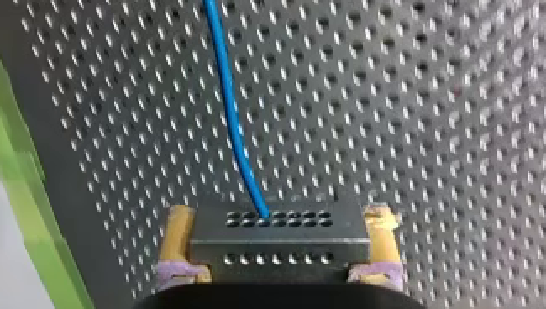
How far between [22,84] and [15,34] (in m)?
0.039

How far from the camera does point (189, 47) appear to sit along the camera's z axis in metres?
0.351

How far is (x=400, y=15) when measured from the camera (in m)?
0.317

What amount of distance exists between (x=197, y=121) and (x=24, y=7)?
0.469 ft

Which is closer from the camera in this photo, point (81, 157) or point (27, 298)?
point (81, 157)

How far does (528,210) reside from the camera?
369 mm

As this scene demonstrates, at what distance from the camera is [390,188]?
378 mm

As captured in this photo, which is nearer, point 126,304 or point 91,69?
point 91,69

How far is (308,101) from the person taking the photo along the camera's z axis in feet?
1.165

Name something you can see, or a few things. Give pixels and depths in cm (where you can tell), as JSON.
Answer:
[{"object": "thin blue cable", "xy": [227, 104]}, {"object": "perforated metal bench", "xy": [462, 61], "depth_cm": 32.5}]

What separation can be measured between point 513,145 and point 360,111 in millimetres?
106

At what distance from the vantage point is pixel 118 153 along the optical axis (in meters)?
0.404

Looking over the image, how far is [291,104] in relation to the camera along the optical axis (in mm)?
358

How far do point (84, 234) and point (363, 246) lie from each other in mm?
401

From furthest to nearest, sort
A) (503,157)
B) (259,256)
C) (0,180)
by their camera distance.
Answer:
(0,180), (503,157), (259,256)

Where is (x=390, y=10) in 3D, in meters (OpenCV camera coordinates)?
(0.074, -0.091, 0.320)

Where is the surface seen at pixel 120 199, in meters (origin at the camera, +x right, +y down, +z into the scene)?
(-0.127, 0.037, 0.423)

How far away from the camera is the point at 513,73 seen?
322 mm
